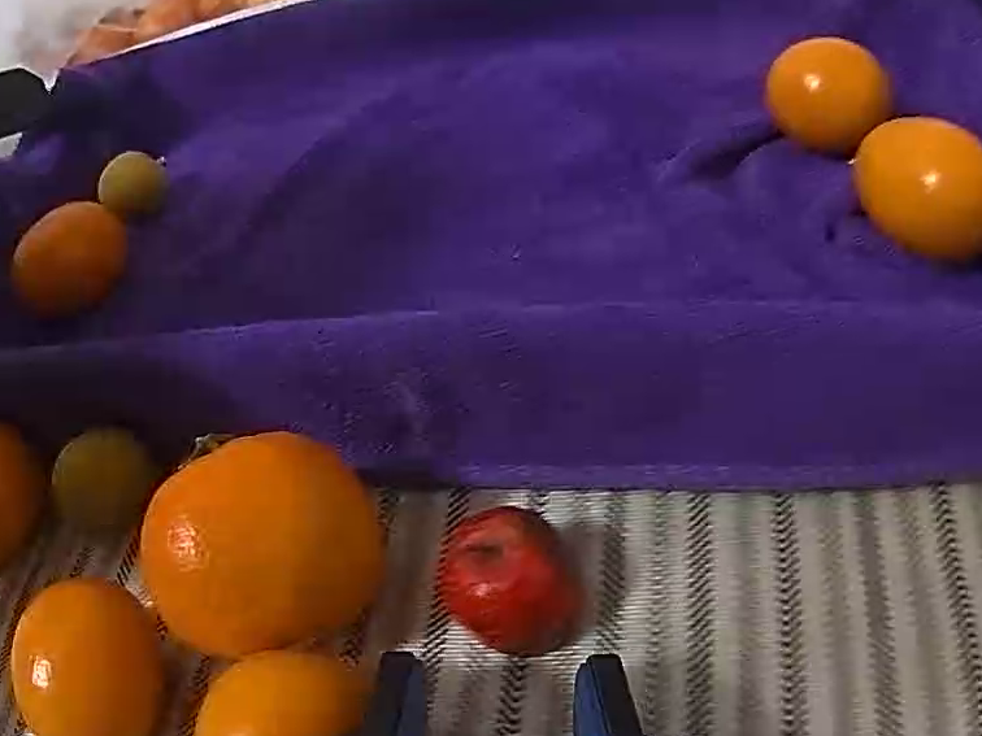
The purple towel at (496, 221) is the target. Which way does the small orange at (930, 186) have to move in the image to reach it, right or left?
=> left
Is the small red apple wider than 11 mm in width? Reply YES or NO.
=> YES.
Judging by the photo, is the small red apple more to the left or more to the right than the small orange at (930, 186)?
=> left
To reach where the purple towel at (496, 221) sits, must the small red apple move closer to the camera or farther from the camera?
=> farther
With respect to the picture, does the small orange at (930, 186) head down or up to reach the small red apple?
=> down
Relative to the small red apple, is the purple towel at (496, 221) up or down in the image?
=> up
